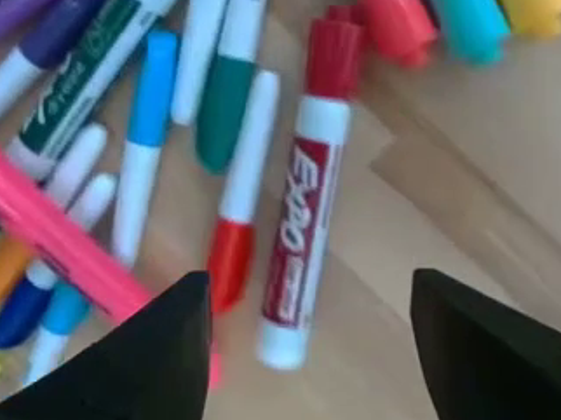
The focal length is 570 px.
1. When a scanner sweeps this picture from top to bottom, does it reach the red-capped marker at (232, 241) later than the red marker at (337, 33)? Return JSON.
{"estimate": "yes"}
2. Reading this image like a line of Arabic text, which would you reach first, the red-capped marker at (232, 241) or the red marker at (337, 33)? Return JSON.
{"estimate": "the red marker"}
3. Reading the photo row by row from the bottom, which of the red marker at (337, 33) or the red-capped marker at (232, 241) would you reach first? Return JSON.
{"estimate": "the red-capped marker"}
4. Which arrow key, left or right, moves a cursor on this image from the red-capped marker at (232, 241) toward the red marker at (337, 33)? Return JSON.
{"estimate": "right"}
